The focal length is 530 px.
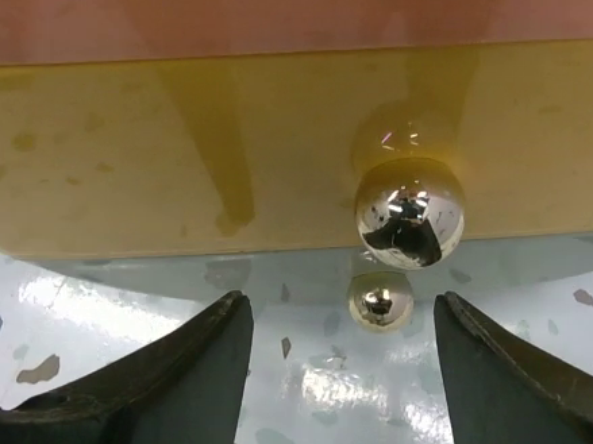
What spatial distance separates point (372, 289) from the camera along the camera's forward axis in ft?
0.568

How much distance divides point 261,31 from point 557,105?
0.170ft

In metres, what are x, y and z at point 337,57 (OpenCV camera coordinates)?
(0.006, -0.024, 0.079)

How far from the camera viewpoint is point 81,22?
7.6cm

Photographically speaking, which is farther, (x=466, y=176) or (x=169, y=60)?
(x=466, y=176)

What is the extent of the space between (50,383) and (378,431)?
144 mm

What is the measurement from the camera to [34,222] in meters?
0.132

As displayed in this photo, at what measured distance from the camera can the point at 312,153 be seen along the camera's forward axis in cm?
10.3

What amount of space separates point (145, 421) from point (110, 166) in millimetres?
54

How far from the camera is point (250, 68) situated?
8.2cm

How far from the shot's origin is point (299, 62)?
0.264 ft

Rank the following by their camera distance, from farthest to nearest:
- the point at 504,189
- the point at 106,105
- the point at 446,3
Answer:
the point at 504,189, the point at 106,105, the point at 446,3

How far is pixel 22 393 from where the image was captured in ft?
0.780

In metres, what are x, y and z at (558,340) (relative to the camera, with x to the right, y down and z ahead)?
(0.116, 0.053, 0.223)

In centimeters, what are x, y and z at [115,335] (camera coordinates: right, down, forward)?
(-8.1, 5.1, 24.4)

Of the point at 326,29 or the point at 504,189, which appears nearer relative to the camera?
the point at 326,29

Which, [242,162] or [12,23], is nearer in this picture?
[12,23]

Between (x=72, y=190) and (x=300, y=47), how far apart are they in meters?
0.065

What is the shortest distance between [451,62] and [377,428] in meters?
0.178

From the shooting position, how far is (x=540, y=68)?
0.263 ft

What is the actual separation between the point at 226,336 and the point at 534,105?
0.263ft

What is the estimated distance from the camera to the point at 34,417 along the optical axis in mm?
64

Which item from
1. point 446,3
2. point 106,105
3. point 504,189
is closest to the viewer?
point 446,3
